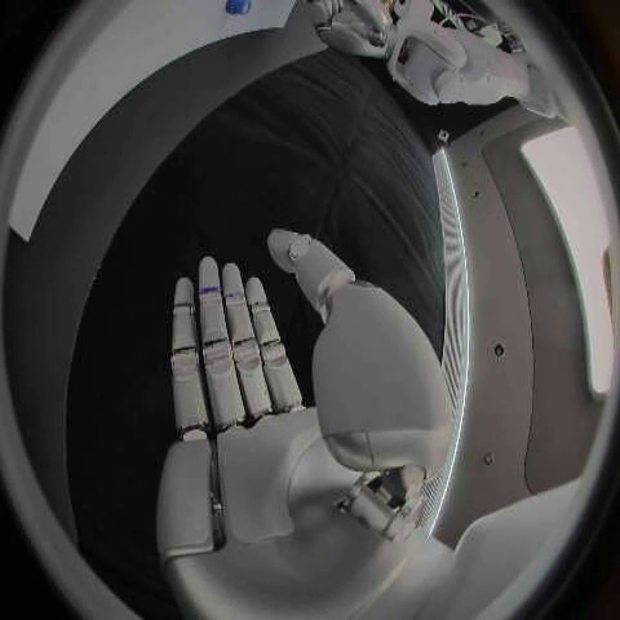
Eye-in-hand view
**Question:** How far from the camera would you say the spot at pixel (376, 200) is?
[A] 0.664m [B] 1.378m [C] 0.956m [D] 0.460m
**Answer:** C

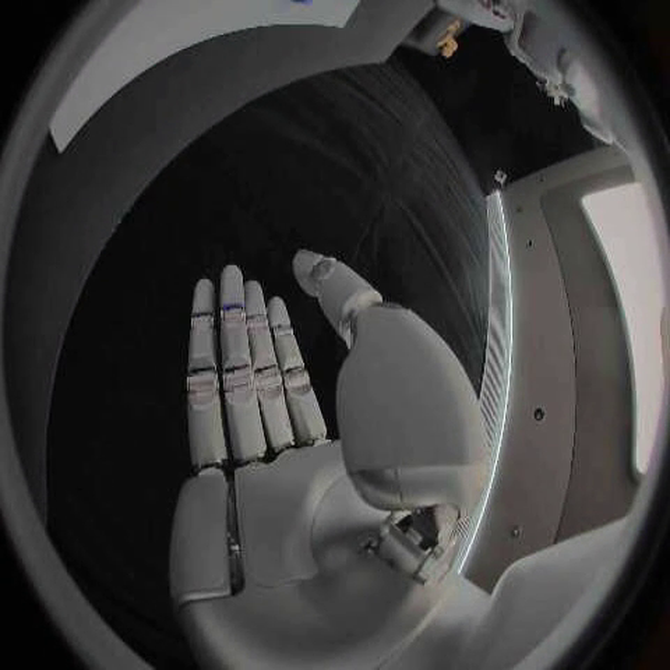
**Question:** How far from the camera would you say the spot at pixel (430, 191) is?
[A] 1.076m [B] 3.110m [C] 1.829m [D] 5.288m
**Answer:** A

